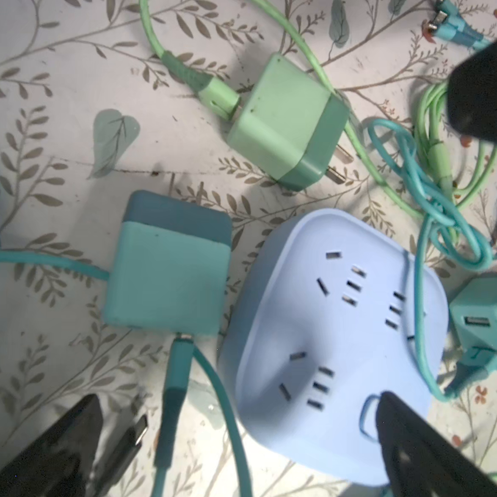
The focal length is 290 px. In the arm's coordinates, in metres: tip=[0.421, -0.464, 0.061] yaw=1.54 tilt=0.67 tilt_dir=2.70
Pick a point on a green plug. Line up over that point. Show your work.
Green plug: pixel (284, 120)
Where the gripper would land: (222, 394)
Error right in the image ~ 0.025 m
Error up in the image ~ 0.106 m
Image right, in the arm's axes = (cos(yaw), sin(yaw)) = (cos(1.54), sin(1.54)) = (0.031, 1.000)
Image up, in the arm's axes = (-sin(yaw), cos(yaw)) = (-1.000, 0.031)
Move = error right * image right + error up * image up = 0.025 * (0.031, 1.000) + 0.106 * (-1.000, 0.031) = (-0.105, 0.028) m
Target = tip + move = (0.421, -0.464) + (-0.105, 0.028) = (0.316, -0.436) m
Length of the move = sqrt((-0.105)**2 + 0.028**2) = 0.109 m
Lined up to begin with (within 0.02 m)? 0.109 >= 0.02, so no
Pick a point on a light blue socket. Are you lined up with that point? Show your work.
Light blue socket: pixel (337, 345)
Where the gripper would land: (222, 394)
Error right in the image ~ 0.048 m
Error up in the image ~ 0.016 m
Image right, in the arm's axes = (cos(yaw), sin(yaw)) = (cos(1.54), sin(1.54)) = (0.031, 1.000)
Image up, in the arm's axes = (-sin(yaw), cos(yaw)) = (-1.000, 0.031)
Move = error right * image right + error up * image up = 0.048 * (0.031, 1.000) + 0.016 * (-1.000, 0.031) = (-0.015, 0.048) m
Target = tip + move = (0.421, -0.464) + (-0.015, 0.048) = (0.406, -0.416) m
Length of the move = sqrt((-0.015)**2 + 0.048**2) = 0.050 m
Lined up (within 0.02 m)? 0.050 >= 0.02, so no
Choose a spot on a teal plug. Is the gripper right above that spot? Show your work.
Teal plug: pixel (169, 265)
Where the gripper would land: (222, 394)
Error right in the image ~ -0.022 m
Error up in the image ~ 0.045 m
Image right, in the arm's axes = (cos(yaw), sin(yaw)) = (cos(1.54), sin(1.54)) = (0.031, 1.000)
Image up, in the arm's axes = (-sin(yaw), cos(yaw)) = (-1.000, 0.031)
Move = error right * image right + error up * image up = -0.022 * (0.031, 1.000) + 0.045 * (-1.000, 0.031) = (-0.046, -0.021) m
Target = tip + move = (0.421, -0.464) + (-0.046, -0.021) = (0.375, -0.485) m
Length of the move = sqrt((-0.046)**2 + (-0.021)**2) = 0.051 m
Lined up (within 0.02 m)? 0.051 >= 0.02, so no
